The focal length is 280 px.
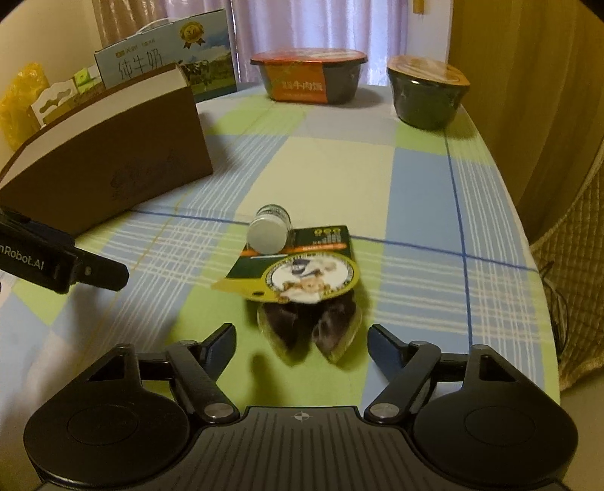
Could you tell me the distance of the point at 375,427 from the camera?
52 millimetres

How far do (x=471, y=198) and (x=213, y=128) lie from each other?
0.395 meters

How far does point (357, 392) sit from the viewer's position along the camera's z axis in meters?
0.165

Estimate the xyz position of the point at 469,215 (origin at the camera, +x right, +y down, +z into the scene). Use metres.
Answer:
(0.176, -0.048, 0.257)

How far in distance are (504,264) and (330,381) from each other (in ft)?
0.634

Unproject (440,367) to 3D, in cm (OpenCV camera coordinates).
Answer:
(4.6, 3.5, 8.0)

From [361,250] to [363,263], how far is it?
1.3 centimetres

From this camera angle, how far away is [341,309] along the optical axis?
0.165m

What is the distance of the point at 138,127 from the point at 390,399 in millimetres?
313

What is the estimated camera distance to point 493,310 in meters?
0.191

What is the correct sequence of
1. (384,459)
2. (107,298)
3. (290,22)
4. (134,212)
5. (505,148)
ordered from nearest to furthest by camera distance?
1. (384,459)
2. (107,298)
3. (134,212)
4. (505,148)
5. (290,22)

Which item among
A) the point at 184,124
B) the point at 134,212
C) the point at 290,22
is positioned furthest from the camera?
the point at 290,22

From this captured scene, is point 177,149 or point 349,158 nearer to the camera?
point 177,149

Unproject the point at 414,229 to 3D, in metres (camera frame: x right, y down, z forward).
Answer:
(0.106, -0.030, 0.249)

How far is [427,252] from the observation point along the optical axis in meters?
0.231

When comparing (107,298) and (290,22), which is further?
(290,22)

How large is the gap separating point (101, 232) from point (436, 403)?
0.362 m

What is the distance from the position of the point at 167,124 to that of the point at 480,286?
34.2 cm

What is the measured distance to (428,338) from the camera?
7.26 inches

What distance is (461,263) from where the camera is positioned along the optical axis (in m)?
0.221

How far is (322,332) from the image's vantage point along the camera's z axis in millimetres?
165

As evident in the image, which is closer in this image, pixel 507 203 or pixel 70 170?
pixel 70 170

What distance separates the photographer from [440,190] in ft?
0.923
